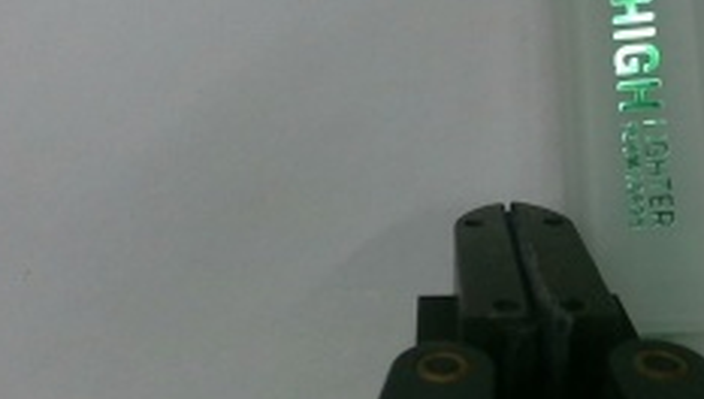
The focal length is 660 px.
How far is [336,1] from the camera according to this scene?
0.135m

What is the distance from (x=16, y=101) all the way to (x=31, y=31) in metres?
0.016

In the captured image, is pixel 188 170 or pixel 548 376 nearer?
pixel 548 376

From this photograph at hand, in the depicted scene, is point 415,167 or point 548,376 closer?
point 548,376

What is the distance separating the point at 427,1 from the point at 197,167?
0.186 feet

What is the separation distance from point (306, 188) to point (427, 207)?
0.080 feet

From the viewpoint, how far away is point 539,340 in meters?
0.074

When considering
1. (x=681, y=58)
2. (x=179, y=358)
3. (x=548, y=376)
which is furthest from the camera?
(x=179, y=358)

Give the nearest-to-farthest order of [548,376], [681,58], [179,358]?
[548,376]
[681,58]
[179,358]

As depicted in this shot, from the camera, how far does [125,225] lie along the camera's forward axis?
0.463 feet

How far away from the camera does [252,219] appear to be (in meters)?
0.133

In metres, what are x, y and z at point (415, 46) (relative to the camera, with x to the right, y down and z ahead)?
(0.013, -0.030, 0.128)

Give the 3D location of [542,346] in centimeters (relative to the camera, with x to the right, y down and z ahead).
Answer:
(2.2, 1.7, 7.4)

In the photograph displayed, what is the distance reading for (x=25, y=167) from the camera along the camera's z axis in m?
0.151

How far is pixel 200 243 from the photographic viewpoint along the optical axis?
0.443ft

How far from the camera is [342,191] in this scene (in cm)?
12.8

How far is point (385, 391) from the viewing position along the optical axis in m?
0.067

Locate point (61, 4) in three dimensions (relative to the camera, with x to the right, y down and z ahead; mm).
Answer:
(-63, -43, 156)

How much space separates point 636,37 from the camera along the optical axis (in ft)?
0.375

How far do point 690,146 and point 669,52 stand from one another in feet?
0.058

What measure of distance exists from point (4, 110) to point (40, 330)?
0.049 metres

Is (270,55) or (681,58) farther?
(270,55)
